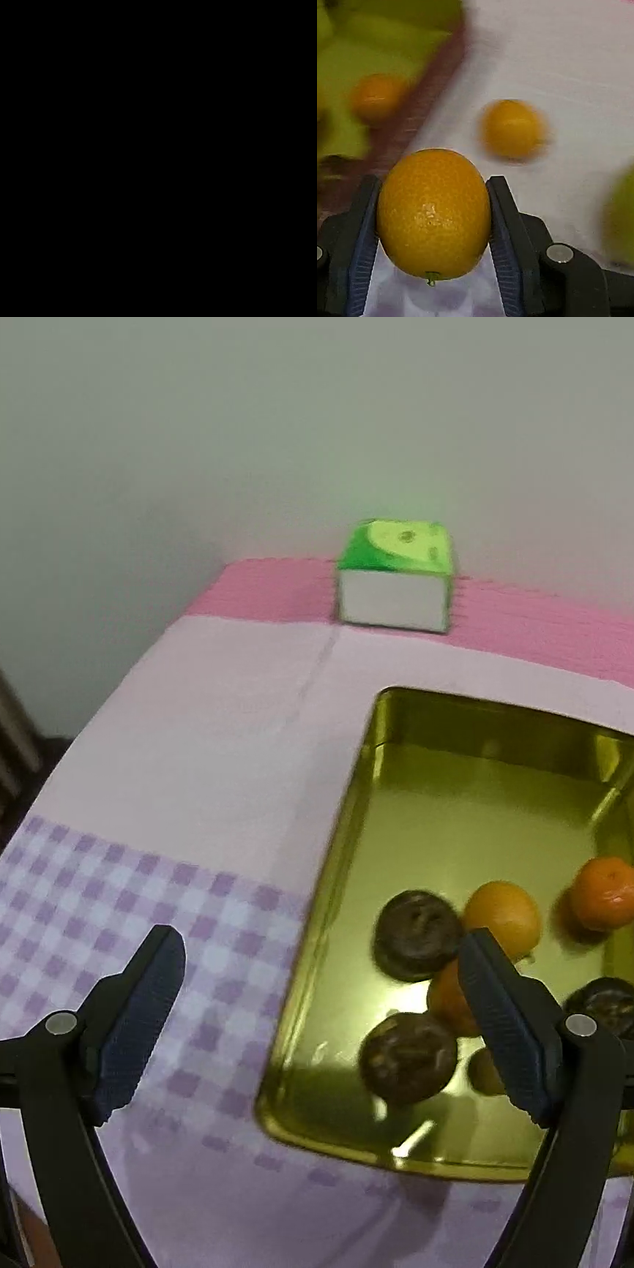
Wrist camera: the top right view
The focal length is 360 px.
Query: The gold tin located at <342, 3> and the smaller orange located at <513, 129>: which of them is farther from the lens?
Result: gold tin
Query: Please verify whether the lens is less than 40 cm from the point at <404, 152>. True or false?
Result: true
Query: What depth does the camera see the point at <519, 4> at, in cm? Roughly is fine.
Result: 30
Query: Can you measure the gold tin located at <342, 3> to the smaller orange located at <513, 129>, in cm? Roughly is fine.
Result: 21
